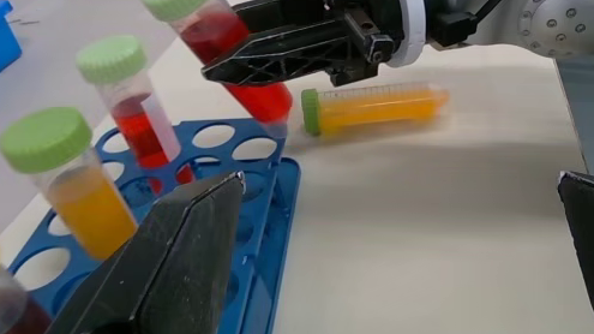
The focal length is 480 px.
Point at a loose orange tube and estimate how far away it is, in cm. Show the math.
Pixel: (371, 108)
Edge pixels: (304, 114), (441, 108)
Apparent size = sqrt((441 - 304)^2 + (114 - 108)^2) = 137 px
Physical size: about 10.5 cm
Depth = focal length * physical size / apparent size = 480 * 10.5 / 137 = 36.8 cm
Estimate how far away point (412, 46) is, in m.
0.265
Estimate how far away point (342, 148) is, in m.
0.349
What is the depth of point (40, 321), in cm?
18.1
